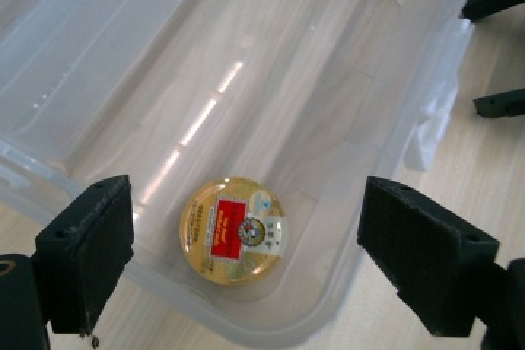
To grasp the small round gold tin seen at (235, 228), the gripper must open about seven centimetres.
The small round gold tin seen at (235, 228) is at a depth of twenty centimetres.
